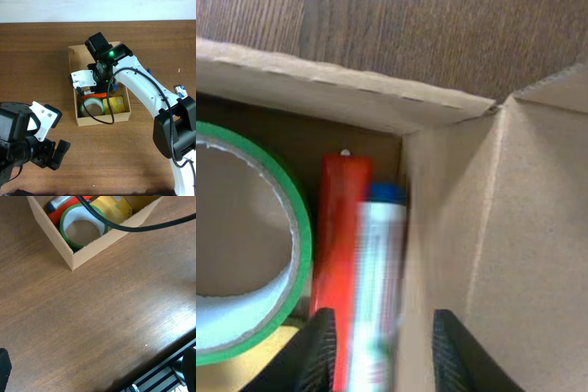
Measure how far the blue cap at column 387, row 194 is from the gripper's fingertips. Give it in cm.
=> 7.0 cm
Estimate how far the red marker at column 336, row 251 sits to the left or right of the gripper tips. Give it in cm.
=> Left: 2.1 cm
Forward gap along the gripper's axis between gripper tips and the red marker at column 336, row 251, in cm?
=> 5.4 cm
